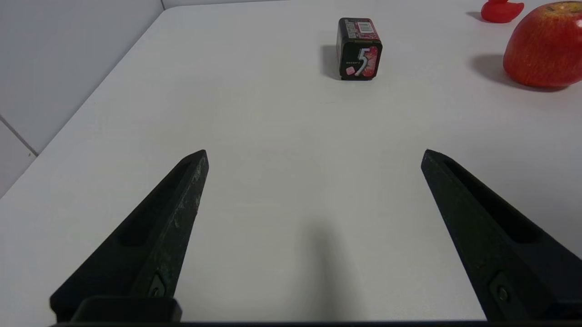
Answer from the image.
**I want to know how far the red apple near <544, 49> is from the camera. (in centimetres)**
around 28.0 centimeters

